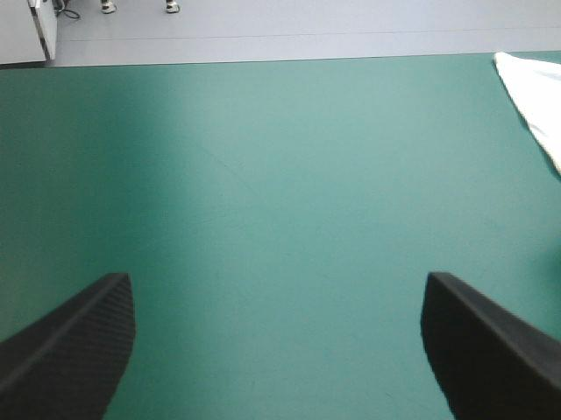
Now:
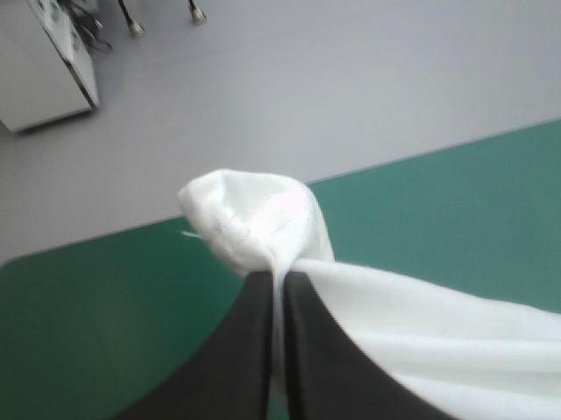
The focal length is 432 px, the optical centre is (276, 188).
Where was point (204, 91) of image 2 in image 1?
[167, 67]
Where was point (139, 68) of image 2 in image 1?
[104, 37]
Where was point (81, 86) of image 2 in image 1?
[41, 36]
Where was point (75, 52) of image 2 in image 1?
[43, 3]
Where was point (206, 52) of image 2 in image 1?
[175, 35]
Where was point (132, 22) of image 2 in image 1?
[106, 0]
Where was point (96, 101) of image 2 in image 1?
[53, 55]
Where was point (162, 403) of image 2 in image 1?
on the gripper
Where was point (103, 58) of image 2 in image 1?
[69, 22]
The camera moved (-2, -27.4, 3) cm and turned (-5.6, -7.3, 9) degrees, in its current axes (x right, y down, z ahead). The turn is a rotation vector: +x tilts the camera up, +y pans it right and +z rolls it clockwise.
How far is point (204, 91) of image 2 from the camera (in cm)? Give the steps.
In image 1: (167, 67)
Lens distortion: small
Without the rotation = (167, 67) rotated by (5.6, 7.3, -9) degrees = (201, 39)
Shift in y = 39 − 91 = -52 px
Pixels from centre = 39 − 188 = -149 px
Depth = (focal length × move down − pixels from centre × move ahead) ÷ shift = (432 × (-27.4) − (-149) × 3) ÷ (-52) = (-11836.8 − (-447)) ÷ (-52) = -11389.8 ÷ (-52) = 219.0 cm
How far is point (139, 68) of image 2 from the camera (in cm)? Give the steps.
In image 1: (104, 37)
Lens distortion: small
Without the rotation = (104, 37) rotated by (5.6, 7.3, -9) degrees = (136, 21)
Shift in y = 21 − 68 = -47 px
Pixels from centre = 21 − 188 = -167 px
Depth = (focal length × move down − pixels from centre × move ahead) ÷ shift = (432 × (-27.4) − (-167) × 3) ÷ (-47) = (-11836.8 − (-501)) ÷ (-47) = -11335.8 ÷ (-47) = 241.2 cm
